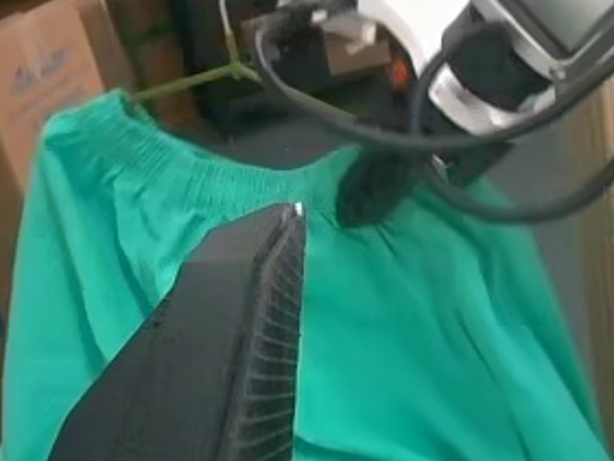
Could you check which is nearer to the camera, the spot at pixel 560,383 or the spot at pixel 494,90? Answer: The spot at pixel 494,90.
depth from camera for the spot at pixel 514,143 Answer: 33.1 centimeters.
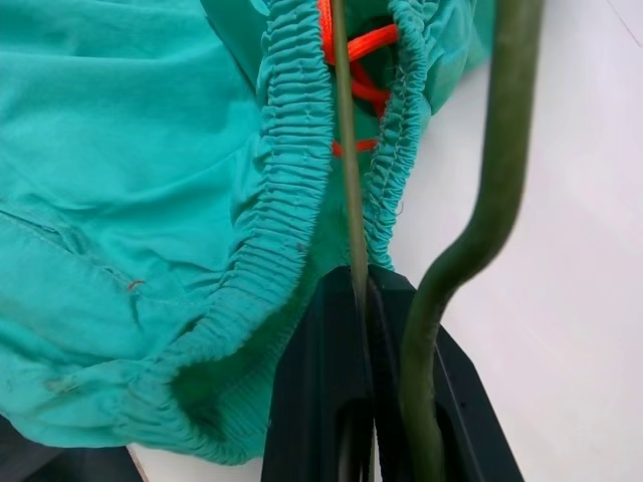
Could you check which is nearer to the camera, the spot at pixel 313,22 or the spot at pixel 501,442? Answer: The spot at pixel 501,442.
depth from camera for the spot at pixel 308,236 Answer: 9.3 centimeters.
